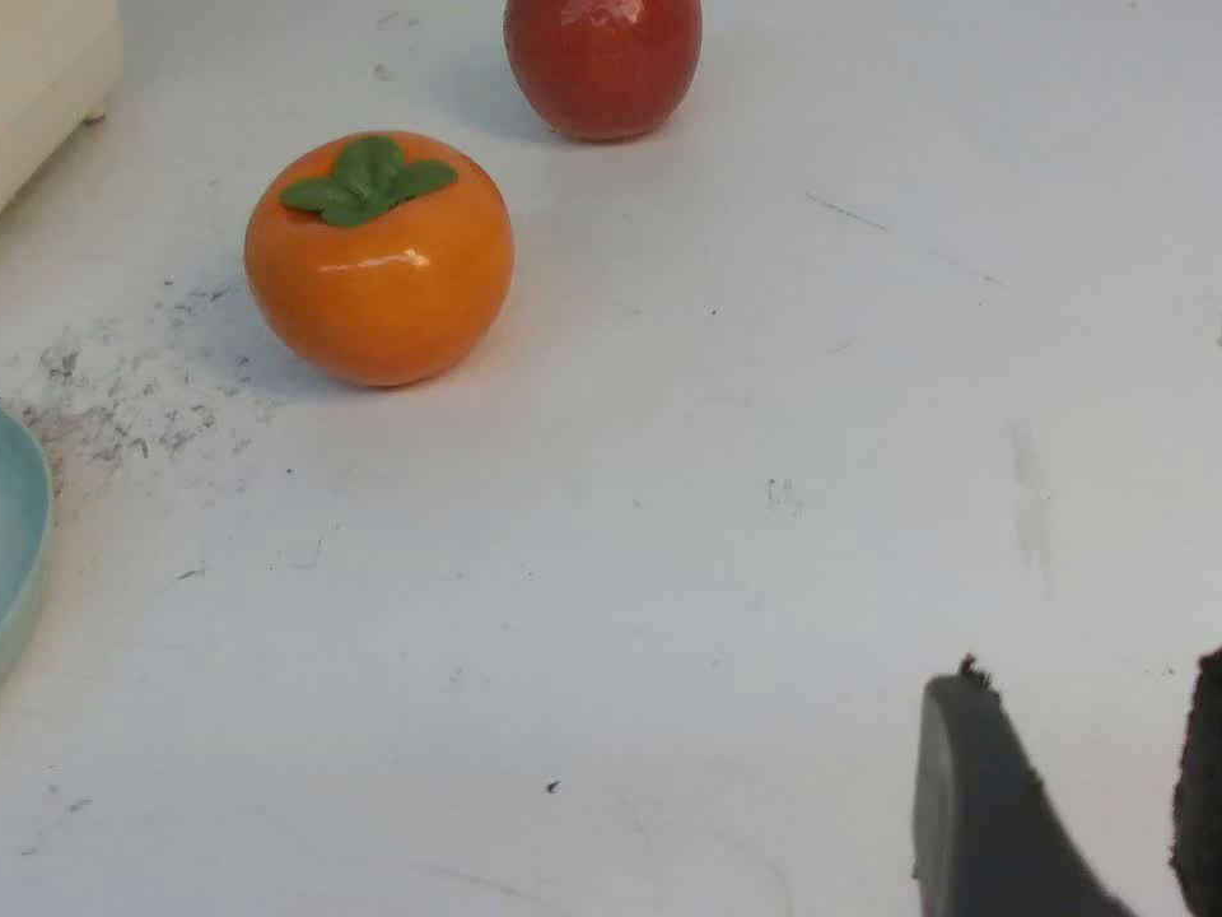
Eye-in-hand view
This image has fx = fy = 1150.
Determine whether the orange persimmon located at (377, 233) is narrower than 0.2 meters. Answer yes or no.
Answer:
Yes
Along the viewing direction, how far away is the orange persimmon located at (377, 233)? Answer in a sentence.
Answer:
I'd say 0.34 meters.
